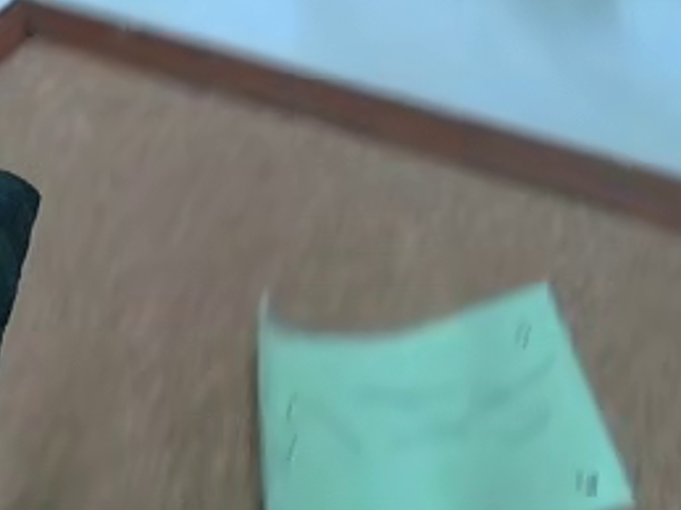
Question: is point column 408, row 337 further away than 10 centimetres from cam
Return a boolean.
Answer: true

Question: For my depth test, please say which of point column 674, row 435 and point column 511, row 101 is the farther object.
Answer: point column 511, row 101

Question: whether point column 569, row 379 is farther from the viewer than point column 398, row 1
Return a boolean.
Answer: false

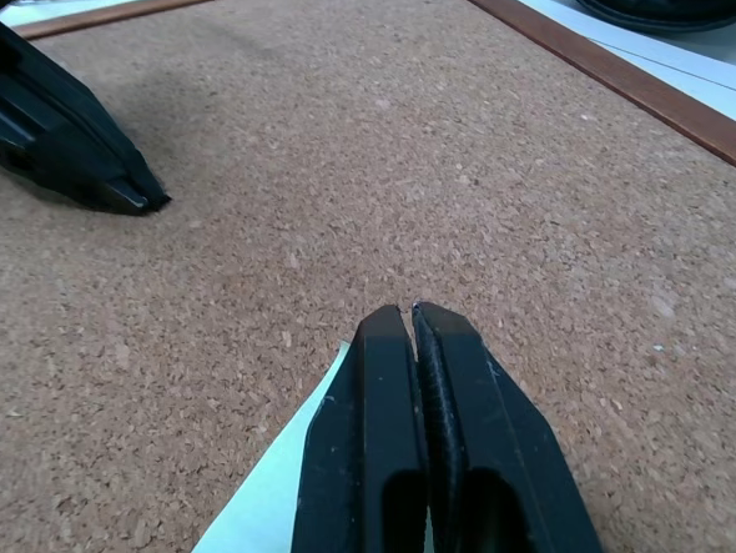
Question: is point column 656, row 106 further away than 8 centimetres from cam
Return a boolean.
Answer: true

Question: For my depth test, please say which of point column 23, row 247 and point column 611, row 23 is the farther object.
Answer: point column 611, row 23

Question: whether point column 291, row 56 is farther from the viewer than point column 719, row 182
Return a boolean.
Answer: true

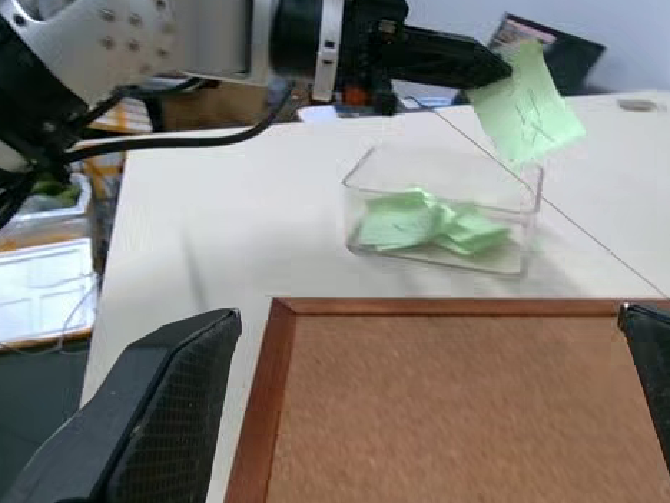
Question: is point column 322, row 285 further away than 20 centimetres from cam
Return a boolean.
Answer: true

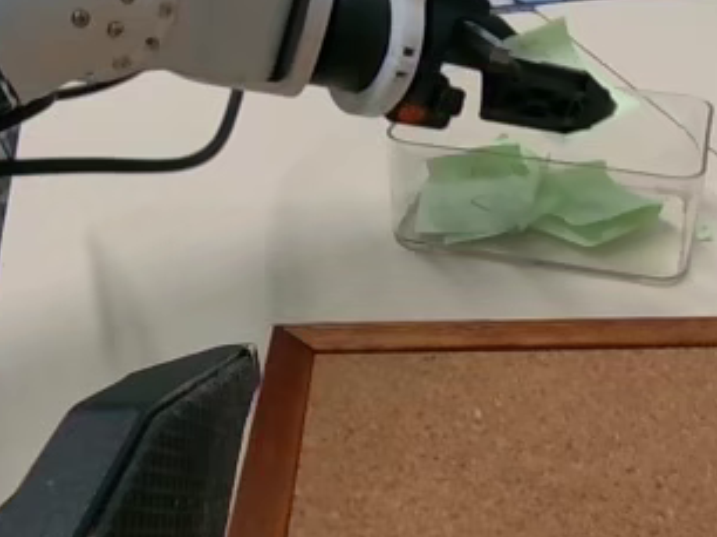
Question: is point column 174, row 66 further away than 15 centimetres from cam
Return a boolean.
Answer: true

